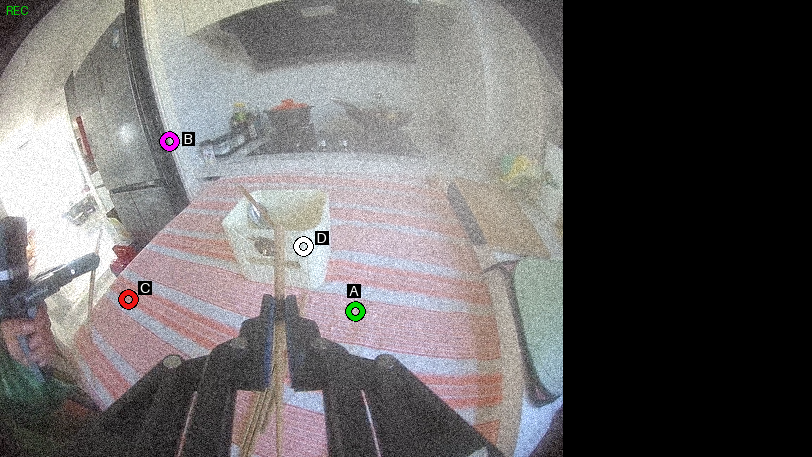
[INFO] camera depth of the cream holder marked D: 12.0 inches.
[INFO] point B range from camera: 30.7 inches.
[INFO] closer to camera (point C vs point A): Point A.
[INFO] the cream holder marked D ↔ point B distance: 32.7 inches.
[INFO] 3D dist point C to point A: 19.0 inches.
